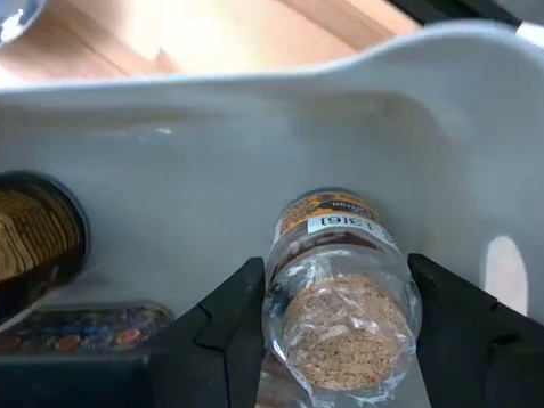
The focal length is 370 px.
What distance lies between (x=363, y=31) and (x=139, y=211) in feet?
0.354

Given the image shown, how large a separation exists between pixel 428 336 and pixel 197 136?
0.337 feet

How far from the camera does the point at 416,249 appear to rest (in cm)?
13.4

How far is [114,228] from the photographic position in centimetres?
15.1

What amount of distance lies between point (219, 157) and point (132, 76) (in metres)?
0.044

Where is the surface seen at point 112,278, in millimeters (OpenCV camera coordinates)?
(-65, 31, 155)

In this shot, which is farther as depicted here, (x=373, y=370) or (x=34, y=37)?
(x=34, y=37)

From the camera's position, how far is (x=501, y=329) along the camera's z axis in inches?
2.39

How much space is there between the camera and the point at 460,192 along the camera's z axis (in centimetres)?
11.7

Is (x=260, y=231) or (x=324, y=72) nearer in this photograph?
(x=324, y=72)

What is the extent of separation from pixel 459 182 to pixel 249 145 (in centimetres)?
7.4

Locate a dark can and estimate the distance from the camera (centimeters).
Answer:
(11, 243), 11.5 centimeters

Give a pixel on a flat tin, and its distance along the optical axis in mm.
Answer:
(81, 327), 139 mm

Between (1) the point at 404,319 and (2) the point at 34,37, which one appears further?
(2) the point at 34,37

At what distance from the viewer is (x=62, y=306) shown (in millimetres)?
157

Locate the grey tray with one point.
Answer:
[525,170]

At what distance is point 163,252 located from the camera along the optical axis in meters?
0.150

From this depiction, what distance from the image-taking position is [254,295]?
0.273ft

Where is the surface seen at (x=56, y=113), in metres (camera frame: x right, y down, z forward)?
(-0.077, -0.032, 0.137)

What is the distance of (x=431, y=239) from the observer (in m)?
0.131
